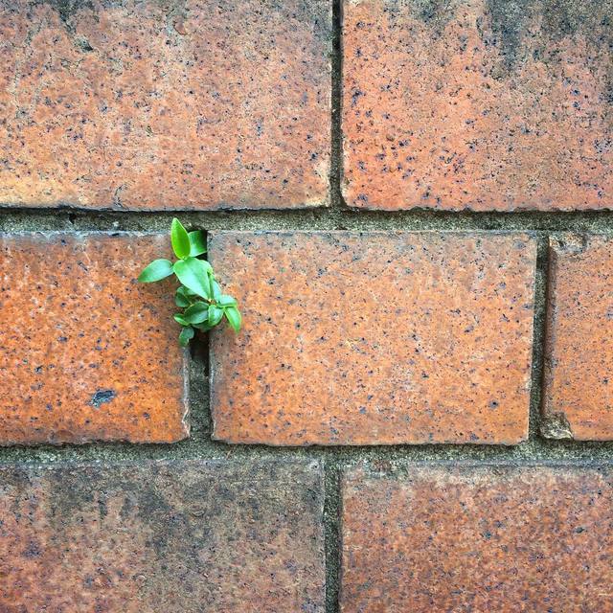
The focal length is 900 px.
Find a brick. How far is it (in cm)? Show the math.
Position in the image: (374, 338)
Endpoints: (213, 344), (532, 332)
Size in pixels = √((532 - 213)² + (344 - 332)²) = 319 px
Actual size ≈ 12.4 cm
Depth = focal length · actual size / size in pixels = 900 · 12.4 / 319 = 35.0 cm
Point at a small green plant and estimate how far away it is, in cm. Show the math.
Position in the image: (193, 285)
Endpoints: (172, 219), (212, 327)
Size in pixels = √((212 - 172)² + (327 - 219)²) = 115 px
Actual size ≈ 4.3 cm
Depth = focal length · actual size / size in pixels = 900 · 4.3 / 115 = 33.7 cm
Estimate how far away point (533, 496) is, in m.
0.36
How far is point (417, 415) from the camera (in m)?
0.35
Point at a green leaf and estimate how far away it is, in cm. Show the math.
Position in the image: (179, 239)
Endpoints: (174, 217), (184, 259)
Size in pixels = √((184 - 174)² + (259 - 217)²) = 43 px
Actual size ≈ 1.6 cm
Depth = focal length · actual size / size in pixels = 900 · 1.6 / 43 = 33.5 cm
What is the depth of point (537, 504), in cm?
36.0
